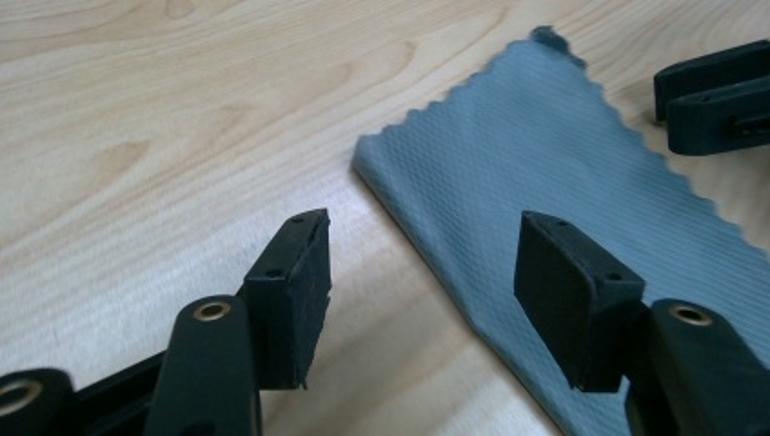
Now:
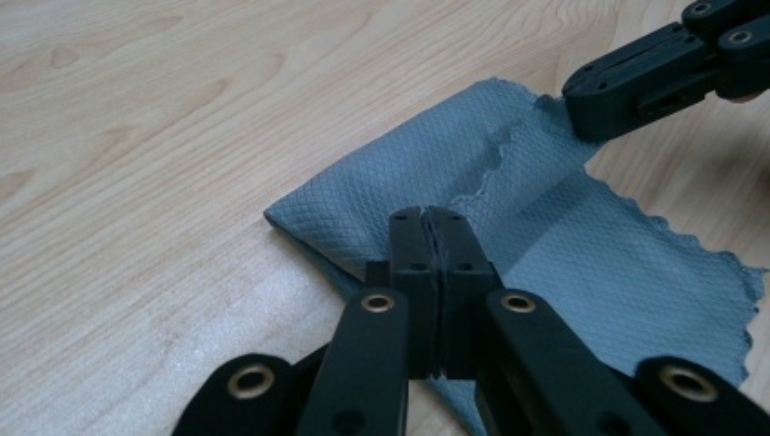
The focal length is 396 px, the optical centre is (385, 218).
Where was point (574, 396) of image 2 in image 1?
on the gripper
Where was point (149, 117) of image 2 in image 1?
[270, 97]
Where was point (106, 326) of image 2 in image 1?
hidden
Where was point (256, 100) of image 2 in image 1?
[385, 96]
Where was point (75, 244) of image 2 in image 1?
[192, 242]
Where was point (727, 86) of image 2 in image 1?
moved
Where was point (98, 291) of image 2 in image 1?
hidden
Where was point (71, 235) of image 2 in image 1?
[188, 230]
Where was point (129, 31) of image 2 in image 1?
out of view
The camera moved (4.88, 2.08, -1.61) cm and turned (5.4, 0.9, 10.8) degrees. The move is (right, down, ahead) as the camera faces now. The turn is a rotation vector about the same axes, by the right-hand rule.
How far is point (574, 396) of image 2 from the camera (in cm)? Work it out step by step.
Match in image 1: it moves with the camera, so can't triangulate
Estimated depth: about 4.9 cm
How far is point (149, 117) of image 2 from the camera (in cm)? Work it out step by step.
Match in image 1: (270, 97)
Lens distortion: small
With the camera's turn undone = (270, 97) rotated by (-5.4, -0.9, -10.8) degrees = (249, 160)
Parallax in x = 249 - 149 = 100 px
Pixels from centre = 249 - 385 = -136 px
Depth = (focal length * move right - pixels from centre * move ahead) / parallax = (396 * 4.88 - (-136) * (-1.61)) / 100 = (1932.48 - 218.96) / 100 = 1713.52 / 100 = 17.1 cm
